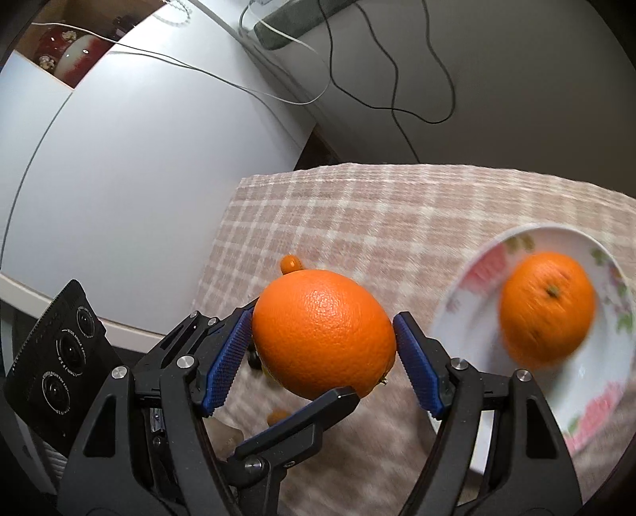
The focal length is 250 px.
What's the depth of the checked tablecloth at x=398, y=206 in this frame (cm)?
23.6

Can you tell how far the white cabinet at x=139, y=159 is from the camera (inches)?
12.1

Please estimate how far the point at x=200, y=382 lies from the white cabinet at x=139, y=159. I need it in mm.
408

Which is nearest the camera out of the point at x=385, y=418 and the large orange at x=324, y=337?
large orange at x=324, y=337

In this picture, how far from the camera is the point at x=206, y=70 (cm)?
35.1

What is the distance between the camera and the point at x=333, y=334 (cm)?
9.0

